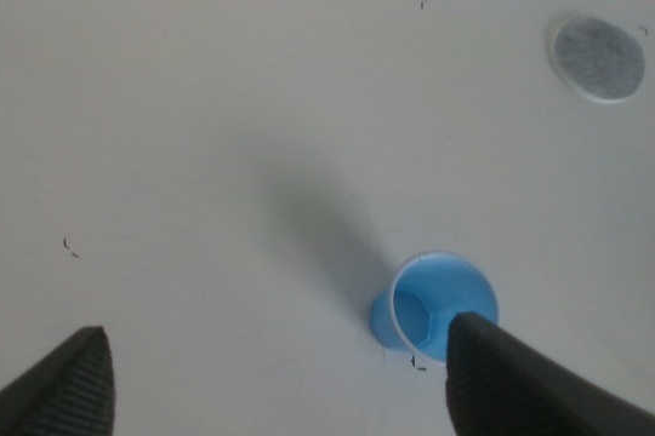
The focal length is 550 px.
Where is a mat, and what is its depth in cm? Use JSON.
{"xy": [598, 56], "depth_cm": 51.4}
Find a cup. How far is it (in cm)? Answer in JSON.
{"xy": [434, 303], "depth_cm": 39.2}
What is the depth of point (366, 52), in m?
0.476
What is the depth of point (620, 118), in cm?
49.5
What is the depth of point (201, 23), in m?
0.461
